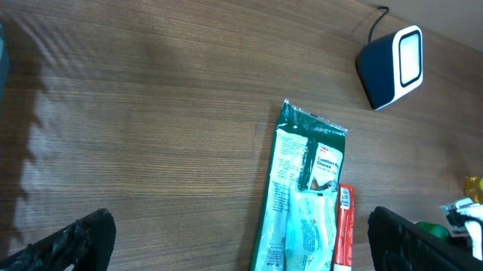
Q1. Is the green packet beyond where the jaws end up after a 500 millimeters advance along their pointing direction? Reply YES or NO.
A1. NO

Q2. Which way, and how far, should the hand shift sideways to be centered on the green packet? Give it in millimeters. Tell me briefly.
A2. From here, 102 millimeters to the right.

